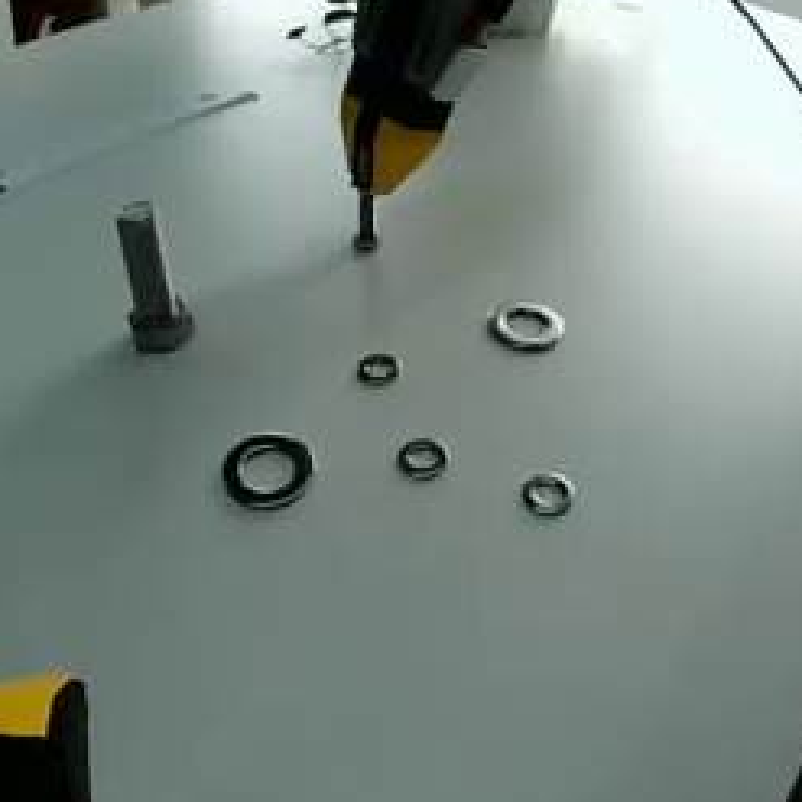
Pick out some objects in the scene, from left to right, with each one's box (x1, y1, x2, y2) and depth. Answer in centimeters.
1. large metal bolt: [117, 201, 192, 354], 29.0 cm
2. metal washer: [487, 302, 565, 354], 32.5 cm
3. metal washer: [520, 471, 575, 516], 25.0 cm

